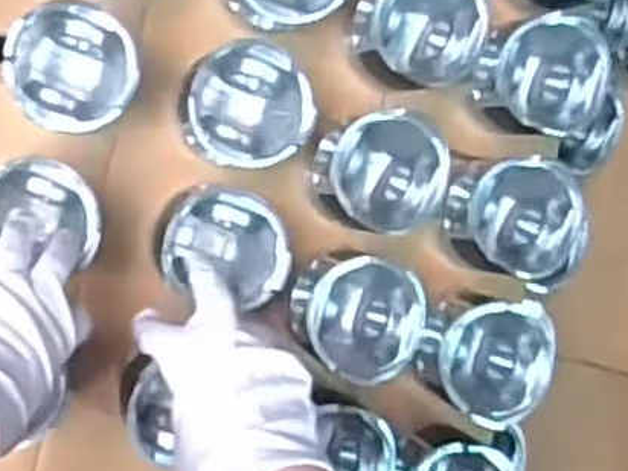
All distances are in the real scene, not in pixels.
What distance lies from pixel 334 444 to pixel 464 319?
130mm

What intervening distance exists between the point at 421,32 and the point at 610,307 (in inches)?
13.50

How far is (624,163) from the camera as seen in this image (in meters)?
0.878

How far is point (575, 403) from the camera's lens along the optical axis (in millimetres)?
901

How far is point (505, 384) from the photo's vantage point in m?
0.704

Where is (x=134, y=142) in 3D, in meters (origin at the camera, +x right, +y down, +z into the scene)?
(-0.128, -0.066, 0.672)

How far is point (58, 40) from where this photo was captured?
61.0 cm

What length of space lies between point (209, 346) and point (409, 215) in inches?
7.52

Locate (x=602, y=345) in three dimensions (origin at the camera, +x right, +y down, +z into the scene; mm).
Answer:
(253, 96, 900)

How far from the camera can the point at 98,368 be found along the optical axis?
0.672 metres

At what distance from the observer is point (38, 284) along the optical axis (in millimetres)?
525

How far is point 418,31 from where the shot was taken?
695mm

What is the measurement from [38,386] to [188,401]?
0.083 m

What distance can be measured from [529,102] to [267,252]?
0.236 metres

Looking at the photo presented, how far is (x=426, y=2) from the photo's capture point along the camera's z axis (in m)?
0.690

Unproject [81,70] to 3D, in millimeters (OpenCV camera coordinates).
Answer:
(-158, -112, 636)

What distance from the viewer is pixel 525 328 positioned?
0.698 meters

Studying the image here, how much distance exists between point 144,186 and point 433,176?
20.1 cm
